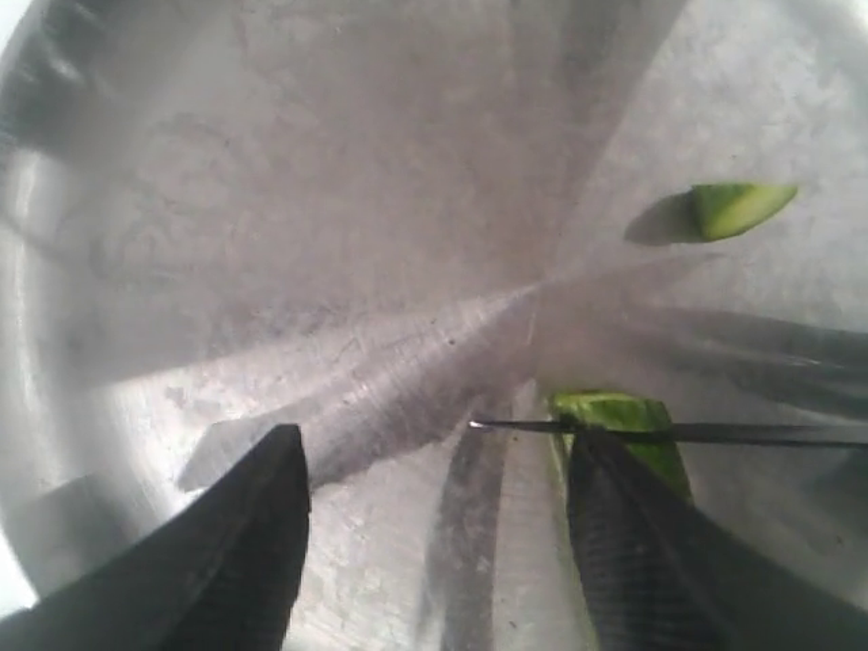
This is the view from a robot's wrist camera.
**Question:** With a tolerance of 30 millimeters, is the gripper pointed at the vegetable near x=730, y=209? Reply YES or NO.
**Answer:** NO.

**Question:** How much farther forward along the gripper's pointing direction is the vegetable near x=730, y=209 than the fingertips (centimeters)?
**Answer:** 6.1 centimeters.

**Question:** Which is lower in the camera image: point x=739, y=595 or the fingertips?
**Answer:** Point x=739, y=595.

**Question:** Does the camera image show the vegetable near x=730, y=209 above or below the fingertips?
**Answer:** Above.

